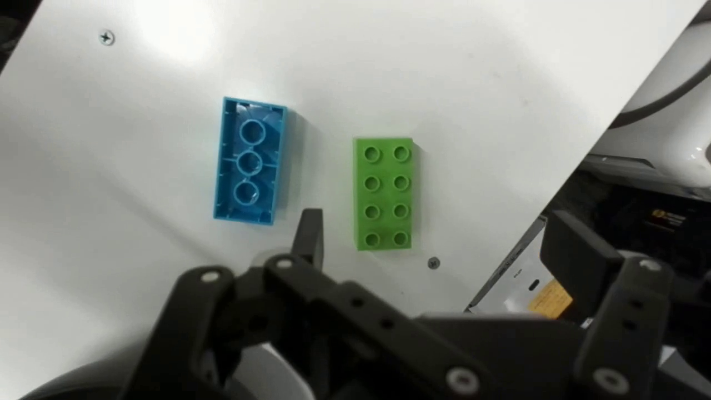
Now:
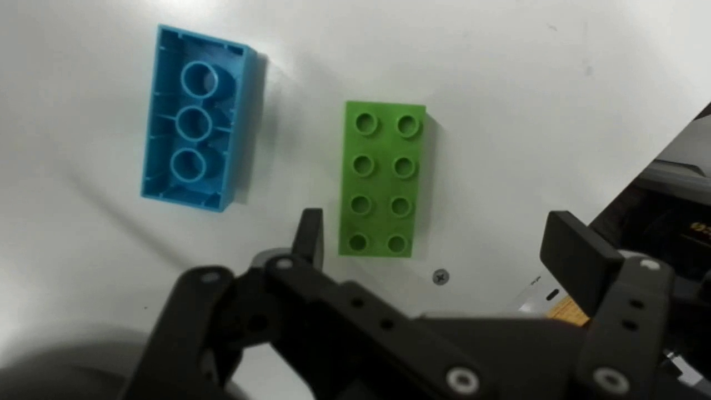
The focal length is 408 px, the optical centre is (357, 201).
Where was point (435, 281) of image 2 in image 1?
[430, 266]
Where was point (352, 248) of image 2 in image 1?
[368, 244]
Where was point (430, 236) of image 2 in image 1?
[423, 232]
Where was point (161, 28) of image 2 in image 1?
[225, 99]
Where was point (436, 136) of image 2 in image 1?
[421, 158]
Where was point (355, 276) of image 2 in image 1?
[369, 267]
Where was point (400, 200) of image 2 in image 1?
[400, 206]
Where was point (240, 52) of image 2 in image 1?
[280, 111]
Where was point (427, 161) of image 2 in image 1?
[417, 176]
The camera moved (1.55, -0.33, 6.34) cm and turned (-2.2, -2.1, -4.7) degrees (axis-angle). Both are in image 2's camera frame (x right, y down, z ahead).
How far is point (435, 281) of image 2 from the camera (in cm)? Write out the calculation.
Match in image 1: (430, 266)
Lens distortion: small
With the camera's turn undone = (430, 266) rotated by (2.2, 2.1, 4.7) degrees = (440, 257)
Parallax in y = 257 - 281 = -24 px
Pixels from centre = 257 - 201 = 56 px
Depth = (focal length * move down - pixels from centre * move ahead) / parallax = (408 * (-0.33) - 56 * 6.34) / (-24) = (-134.64 - 355.04) / (-24) = -489.68 / (-24) = 20.4 cm
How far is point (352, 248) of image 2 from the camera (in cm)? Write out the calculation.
Match in image 1: (368, 244)
Lens distortion: small
With the camera's turn undone = (368, 244) rotated by (2.2, 2.1, 4.7) degrees = (380, 230)
Parallax in x = 380 - 352 = 28 px
Pixels from centre = 380 - 357 = 23 px
Depth = (focal length * move right - pixels from centre * move ahead) / parallax = (408 * 1.55 - 23 * 6.34) / 28 = (632.4 - 145.82) / 28 = 486.58 / 28 = 17.4 cm
